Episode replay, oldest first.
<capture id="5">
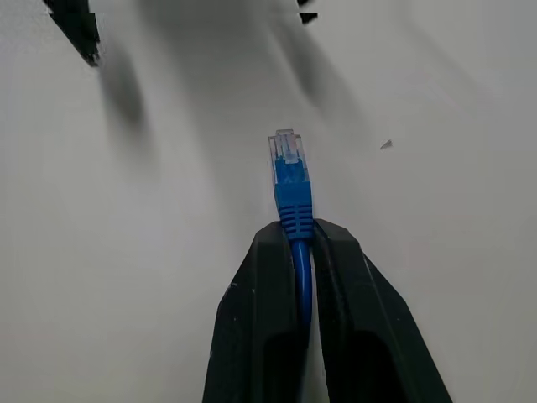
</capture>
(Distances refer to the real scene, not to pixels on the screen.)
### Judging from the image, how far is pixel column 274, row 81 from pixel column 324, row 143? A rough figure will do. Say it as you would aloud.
Four centimetres.

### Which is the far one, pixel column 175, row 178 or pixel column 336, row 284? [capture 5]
Pixel column 175, row 178.

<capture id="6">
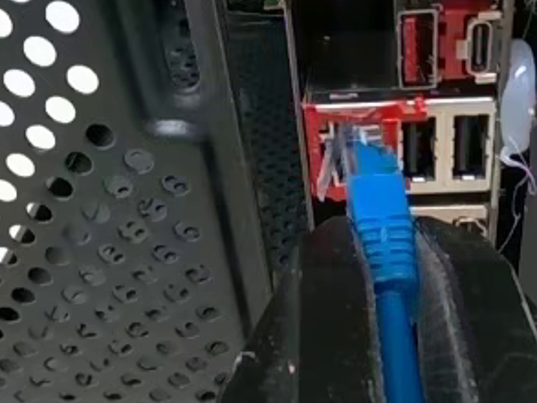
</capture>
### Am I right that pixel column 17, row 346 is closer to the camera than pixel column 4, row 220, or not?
No.

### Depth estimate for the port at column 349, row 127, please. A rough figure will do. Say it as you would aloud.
Twelve centimetres.

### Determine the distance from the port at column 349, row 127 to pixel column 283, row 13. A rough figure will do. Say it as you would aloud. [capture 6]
Two centimetres.

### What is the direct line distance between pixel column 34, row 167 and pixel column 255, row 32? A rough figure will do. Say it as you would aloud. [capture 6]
Five centimetres.

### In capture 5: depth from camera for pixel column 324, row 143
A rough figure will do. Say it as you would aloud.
Thirteen centimetres.

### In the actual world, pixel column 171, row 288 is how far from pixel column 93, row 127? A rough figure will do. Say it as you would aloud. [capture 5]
Eight centimetres.

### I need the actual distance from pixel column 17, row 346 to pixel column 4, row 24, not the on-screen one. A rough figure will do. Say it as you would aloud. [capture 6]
Eight centimetres.

